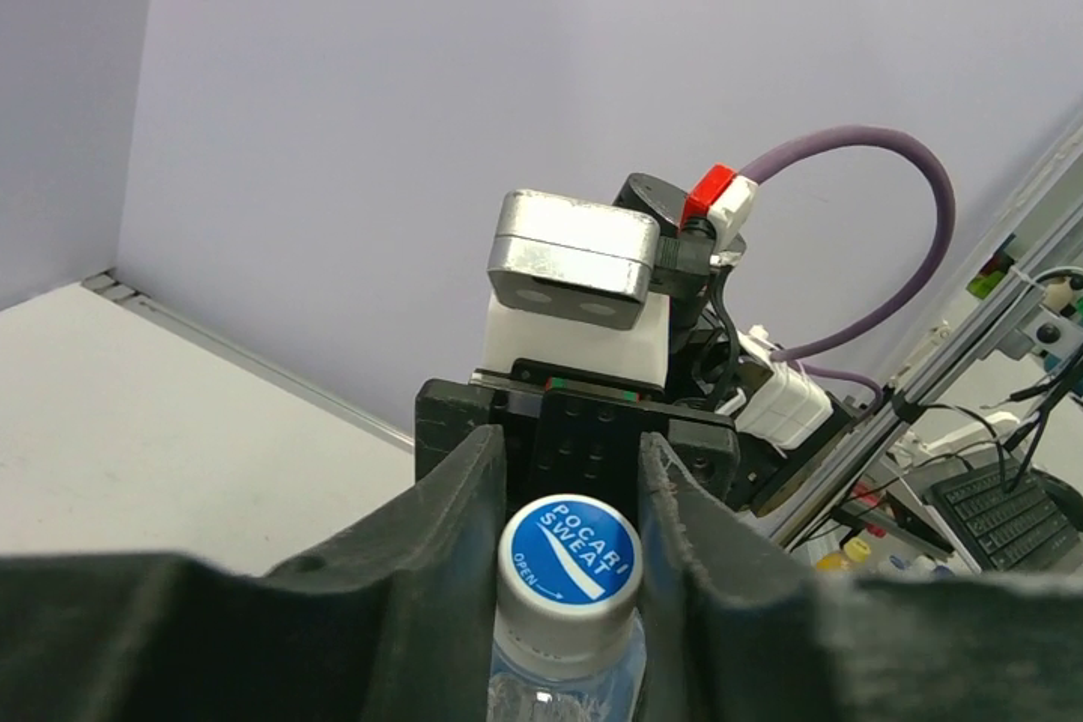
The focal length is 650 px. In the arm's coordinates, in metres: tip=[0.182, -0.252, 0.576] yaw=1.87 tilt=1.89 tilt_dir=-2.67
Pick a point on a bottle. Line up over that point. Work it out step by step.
Bottle: pixel (566, 668)
Spot straight below the gripper: below the picture
Gap right in the picture ≈ 0.010 m
Gap up in the picture ≈ -0.043 m, after correcting for the viewing angle (in raw pixels, the point is above the landing spot)
Picture right, in the arm's axes = (cos(yaw), sin(yaw)) = (cos(1.87), sin(1.87)) = (-0.295, 0.956)
Picture up, in the arm's axes = (-sin(yaw), cos(yaw)) = (-0.956, -0.295)
Move = gap right × picture right + gap up × picture up = 0.010 × (-0.295, 0.956) + (-0.043) × (-0.956, -0.295) = (0.038, 0.022) m
New position = tip + move = (0.182, -0.252) + (0.038, 0.022) = (0.220, -0.230) m
Distance to move = √(0.038² + 0.022²) = 0.044 m
Lined up already (within 0.02 m)? 0.044 ≥ 0.02, so no
